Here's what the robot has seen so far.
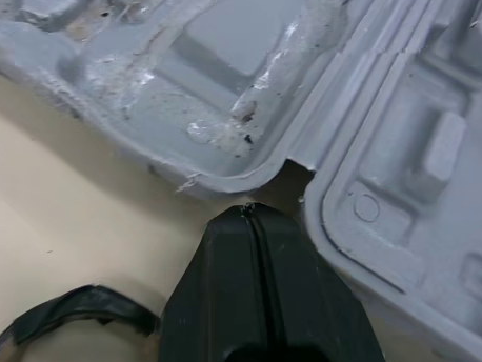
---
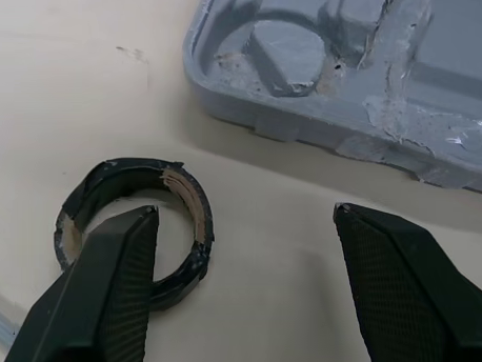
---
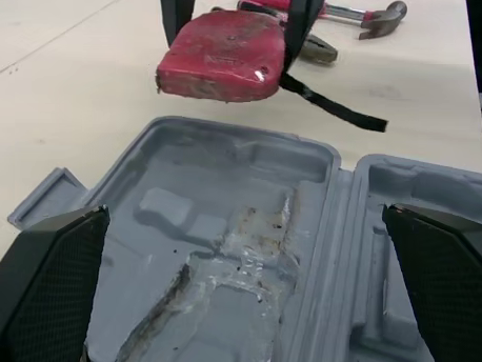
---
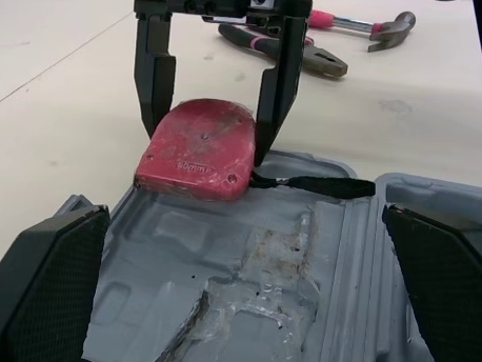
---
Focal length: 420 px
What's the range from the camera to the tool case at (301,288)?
about 7.4 in
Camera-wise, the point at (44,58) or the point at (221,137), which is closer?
the point at (221,137)
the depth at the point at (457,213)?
about 8.8 in
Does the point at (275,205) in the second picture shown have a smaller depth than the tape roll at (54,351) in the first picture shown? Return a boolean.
false
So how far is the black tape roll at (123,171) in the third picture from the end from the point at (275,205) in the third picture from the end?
about 1.7 in
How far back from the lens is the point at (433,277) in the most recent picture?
about 3.3 in
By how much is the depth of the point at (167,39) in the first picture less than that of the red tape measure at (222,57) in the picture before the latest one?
3.4 in
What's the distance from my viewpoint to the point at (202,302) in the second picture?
about 4.1 in
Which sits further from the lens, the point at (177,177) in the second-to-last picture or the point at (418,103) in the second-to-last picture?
the point at (418,103) in the second-to-last picture
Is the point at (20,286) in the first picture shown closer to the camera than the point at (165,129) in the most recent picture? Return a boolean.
true
